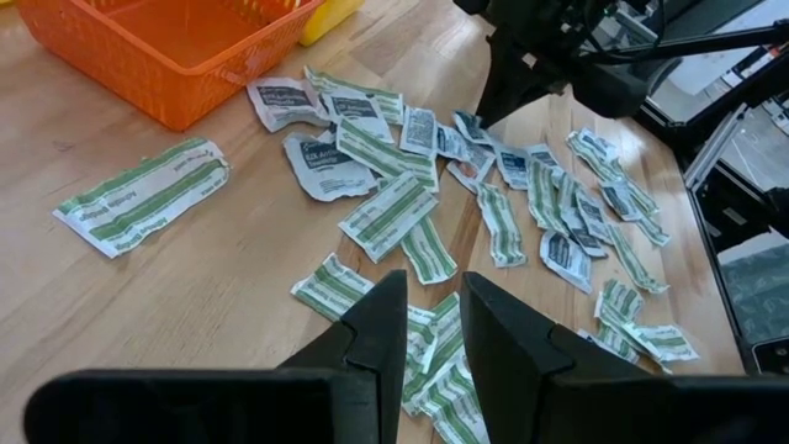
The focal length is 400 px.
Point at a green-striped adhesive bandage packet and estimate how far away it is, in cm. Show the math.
Position in the image: (130, 207)
Opposite edges: (80, 234), (224, 160)
Size in the image = sqrt((224 - 80)**2 + (234 - 160)**2) = 162 px
Real size ~ 8.1 cm
Distance = focal length * real size / size in the image = 400 * 8.1 / 162 = 20.0 cm
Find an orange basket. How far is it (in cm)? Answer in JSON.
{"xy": [215, 31], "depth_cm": 29.5}
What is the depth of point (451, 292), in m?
0.265
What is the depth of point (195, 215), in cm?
21.2
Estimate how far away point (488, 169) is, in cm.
37.2
